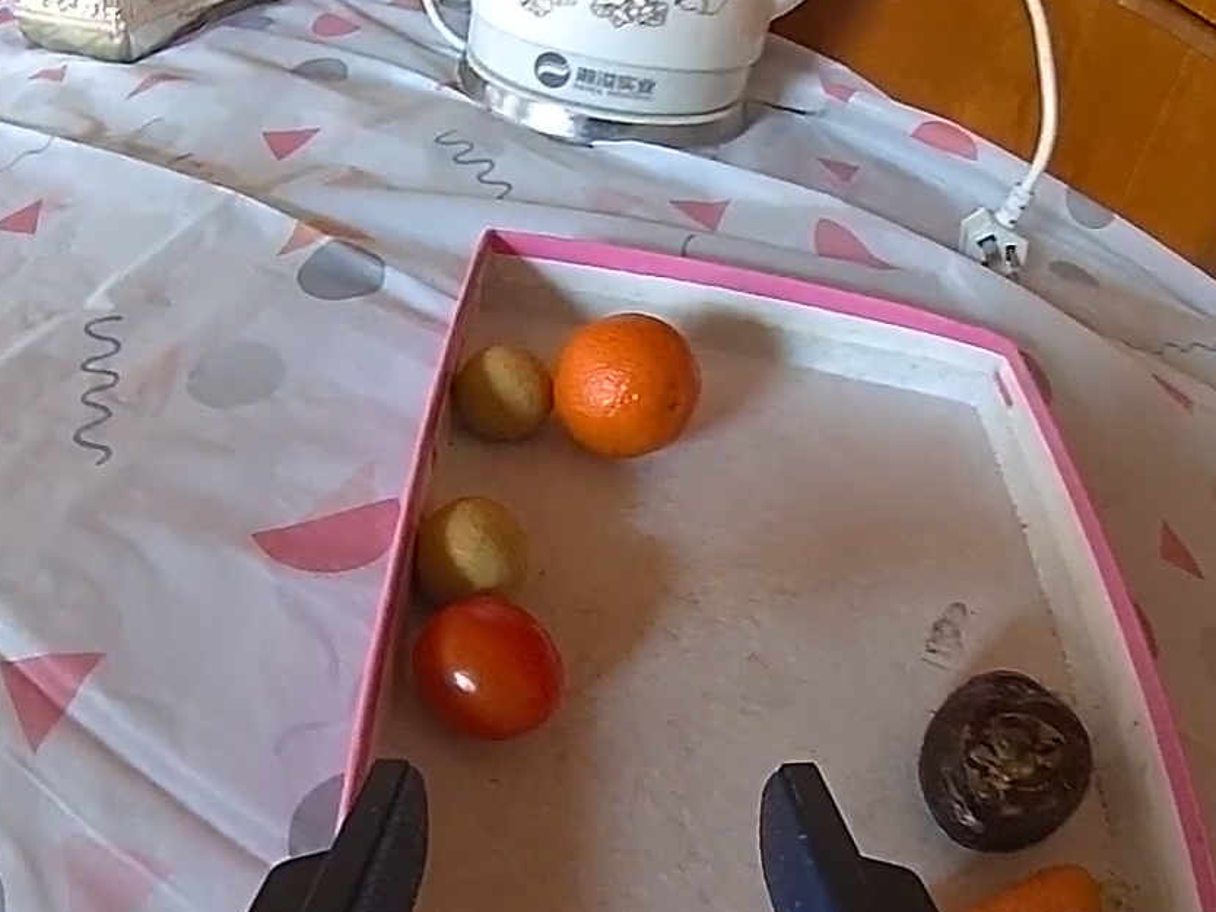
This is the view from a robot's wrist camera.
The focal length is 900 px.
Prompt: If the image is rotated 180 degrees, which side of the dark round fruit at 1006,752 does the tomato at 488,666 end up on: right or left?
Response: right

Prompt: Placing a thin print of this photo face down on a lightbox and looking down through the paper, which side would the dark round fruit at 1006,752 appear on: right or left?
Response: left

